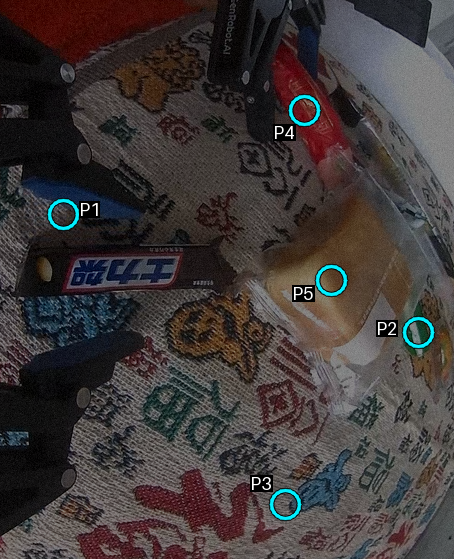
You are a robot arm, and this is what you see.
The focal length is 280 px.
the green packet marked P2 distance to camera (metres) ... 0.19
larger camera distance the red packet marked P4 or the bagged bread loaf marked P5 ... red packet
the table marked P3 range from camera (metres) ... 0.14
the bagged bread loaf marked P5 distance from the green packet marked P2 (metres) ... 0.14
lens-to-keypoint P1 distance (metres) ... 0.12
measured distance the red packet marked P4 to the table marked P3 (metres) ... 0.27
